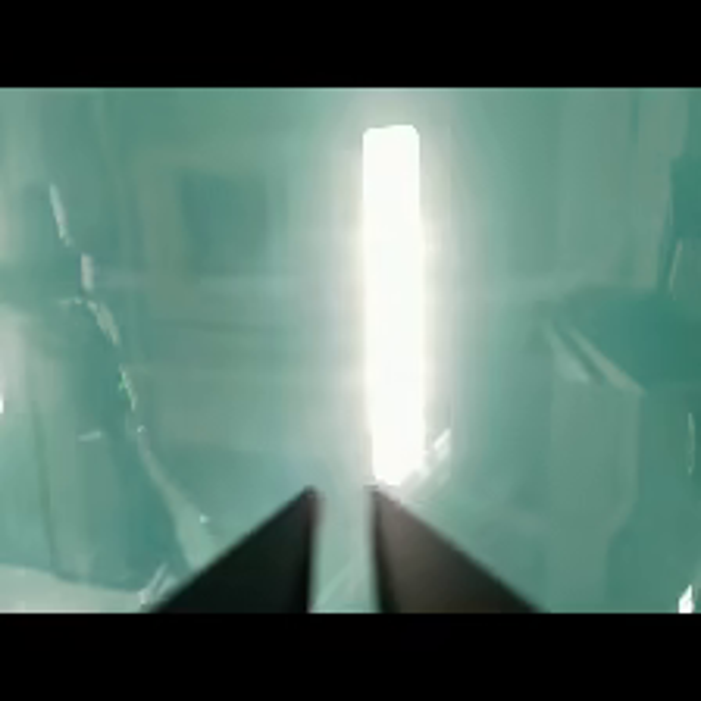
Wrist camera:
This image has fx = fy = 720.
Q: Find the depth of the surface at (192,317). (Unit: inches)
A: 13.3 in
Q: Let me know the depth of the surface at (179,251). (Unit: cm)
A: 33.1 cm
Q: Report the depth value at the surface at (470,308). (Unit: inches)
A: 11.2 in
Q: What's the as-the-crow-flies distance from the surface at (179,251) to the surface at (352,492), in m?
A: 0.136 m
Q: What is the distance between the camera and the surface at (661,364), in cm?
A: 26.1 cm
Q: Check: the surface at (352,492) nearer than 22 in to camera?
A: Yes
